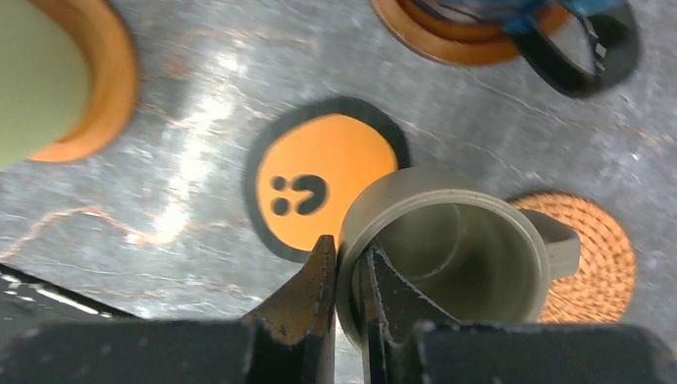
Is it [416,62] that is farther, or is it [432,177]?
[416,62]

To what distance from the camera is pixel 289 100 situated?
21.2 centimetres

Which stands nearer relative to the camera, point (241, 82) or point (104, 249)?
point (241, 82)

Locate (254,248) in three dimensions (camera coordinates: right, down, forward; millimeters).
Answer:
(-45, 31, 229)

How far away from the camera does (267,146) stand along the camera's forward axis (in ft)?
0.71

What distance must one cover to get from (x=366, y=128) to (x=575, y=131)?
0.352ft

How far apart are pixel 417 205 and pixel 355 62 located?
0.11 meters

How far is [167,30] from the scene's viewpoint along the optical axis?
0.678ft

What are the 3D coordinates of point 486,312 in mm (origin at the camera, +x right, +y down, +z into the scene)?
(53, 43, 149)

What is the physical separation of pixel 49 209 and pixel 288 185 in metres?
0.13

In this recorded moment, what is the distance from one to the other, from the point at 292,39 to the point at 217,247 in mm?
114

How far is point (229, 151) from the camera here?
0.22m

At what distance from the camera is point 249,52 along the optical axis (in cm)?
20.8

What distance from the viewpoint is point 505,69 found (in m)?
0.21

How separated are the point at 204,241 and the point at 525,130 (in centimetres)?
17.7

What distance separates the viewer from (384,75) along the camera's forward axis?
0.684 feet

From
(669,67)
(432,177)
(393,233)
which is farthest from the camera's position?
(669,67)

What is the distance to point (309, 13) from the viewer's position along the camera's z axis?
20.3cm

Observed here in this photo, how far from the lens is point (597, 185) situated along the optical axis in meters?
0.22

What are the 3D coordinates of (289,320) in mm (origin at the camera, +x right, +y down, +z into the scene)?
(-9, 23, 76)

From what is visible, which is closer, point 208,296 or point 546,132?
point 546,132

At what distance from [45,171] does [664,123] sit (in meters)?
0.32

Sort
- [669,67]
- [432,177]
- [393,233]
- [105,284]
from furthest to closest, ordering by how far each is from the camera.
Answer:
[105,284] → [669,67] → [393,233] → [432,177]
